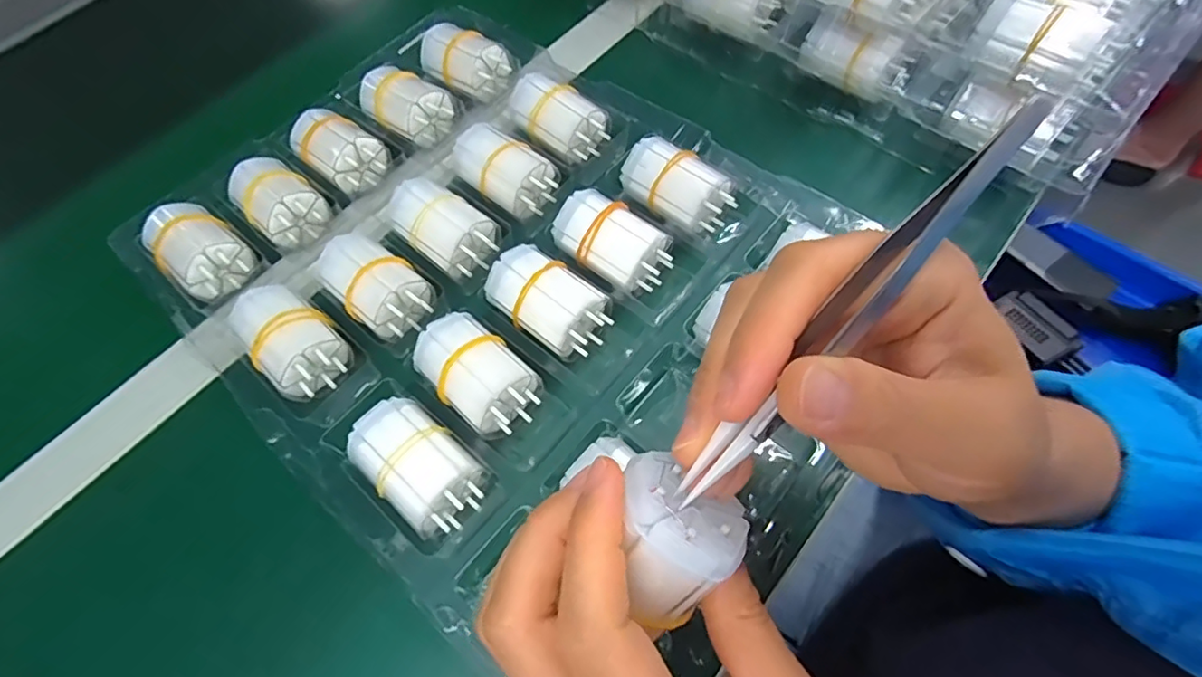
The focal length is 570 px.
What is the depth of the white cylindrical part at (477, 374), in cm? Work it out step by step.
Edge pixels: (429, 323), (529, 422)
Real size ≈ 7.0 cm
Size in the image = √((529 - 429)² + (422 - 323)²) = 141 px
Depth = focal length × real size / size in the image = 570 × 7.0 / 141 = 28.3 cm
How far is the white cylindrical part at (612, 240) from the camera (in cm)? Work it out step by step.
Edge pixels: (559, 210), (661, 282)
Real size ≈ 6.9 cm
Size in the image = √((661 - 559)² + (282 - 210)²) = 125 px
Depth = focal length × real size / size in the image = 570 × 6.9 / 125 = 31.5 cm
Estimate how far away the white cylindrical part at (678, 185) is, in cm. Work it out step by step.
Edge pixels: (626, 157), (721, 224)
Real size ≈ 6.7 cm
Size in the image = √((721 - 626)² + (224 - 157)²) = 116 px
Depth = focal length × real size / size in the image = 570 × 6.7 / 116 = 32.9 cm
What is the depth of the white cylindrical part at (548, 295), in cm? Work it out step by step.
Edge pixels: (491, 266), (602, 343)
Real size ≈ 7.2 cm
Size in the image = √((602 - 491)² + (343 - 266)²) = 135 px
Depth = focal length × real size / size in the image = 570 × 7.2 / 135 = 30.4 cm
